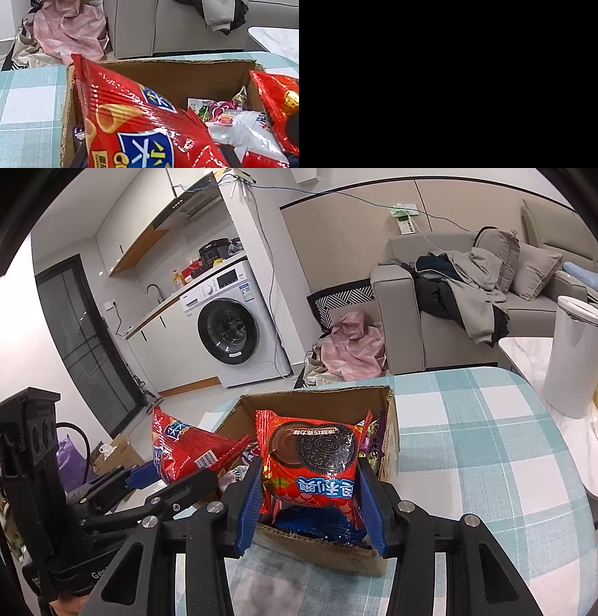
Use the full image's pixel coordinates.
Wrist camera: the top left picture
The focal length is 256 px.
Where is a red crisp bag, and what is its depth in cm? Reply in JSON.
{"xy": [147, 151], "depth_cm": 9.8}
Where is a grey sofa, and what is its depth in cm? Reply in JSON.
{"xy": [163, 10], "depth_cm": 133.4}
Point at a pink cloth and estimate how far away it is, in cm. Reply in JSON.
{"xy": [72, 26], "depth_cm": 170.4}
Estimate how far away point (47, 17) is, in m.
1.708
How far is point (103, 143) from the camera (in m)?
0.097
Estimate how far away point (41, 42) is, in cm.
151.0
